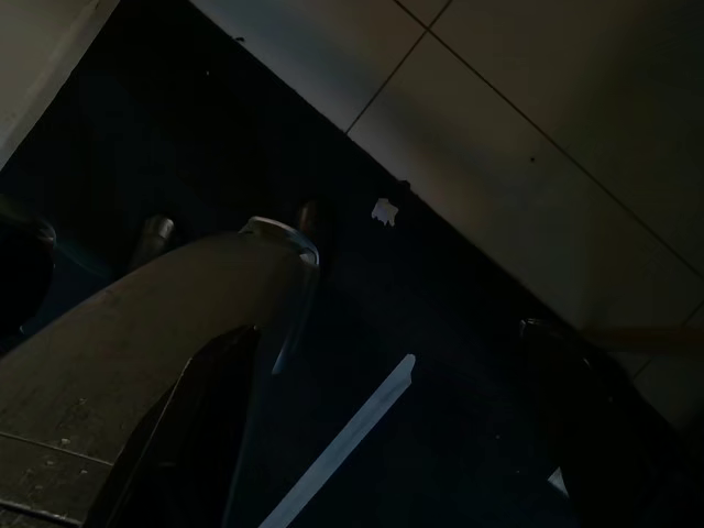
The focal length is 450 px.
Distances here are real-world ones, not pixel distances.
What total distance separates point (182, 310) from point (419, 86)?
0.529 m

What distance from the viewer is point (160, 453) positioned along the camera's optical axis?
67mm

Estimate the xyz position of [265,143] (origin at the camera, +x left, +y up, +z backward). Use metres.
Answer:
(0.114, 0.152, -0.589)

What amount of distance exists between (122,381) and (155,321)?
0.025 m

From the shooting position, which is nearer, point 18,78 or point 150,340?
point 150,340

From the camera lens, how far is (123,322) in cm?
12.5

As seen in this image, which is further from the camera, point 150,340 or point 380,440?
point 380,440

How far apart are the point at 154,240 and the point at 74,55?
0.850 feet

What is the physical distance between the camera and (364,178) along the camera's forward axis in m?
0.593

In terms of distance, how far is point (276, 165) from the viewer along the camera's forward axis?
0.591m

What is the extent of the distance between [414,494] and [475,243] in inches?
14.32

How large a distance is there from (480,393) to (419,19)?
507 mm

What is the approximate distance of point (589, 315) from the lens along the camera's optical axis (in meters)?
0.620

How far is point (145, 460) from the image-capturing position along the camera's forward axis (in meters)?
0.066

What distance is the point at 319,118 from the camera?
23.11 inches

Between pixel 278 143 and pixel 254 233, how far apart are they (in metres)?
0.347

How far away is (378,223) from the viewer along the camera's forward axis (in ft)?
1.958

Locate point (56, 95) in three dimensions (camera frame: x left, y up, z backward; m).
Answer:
(0.385, 0.213, -0.578)

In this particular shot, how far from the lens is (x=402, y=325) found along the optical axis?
1.992ft

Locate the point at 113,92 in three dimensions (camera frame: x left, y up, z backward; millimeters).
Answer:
(310, 216, -577)
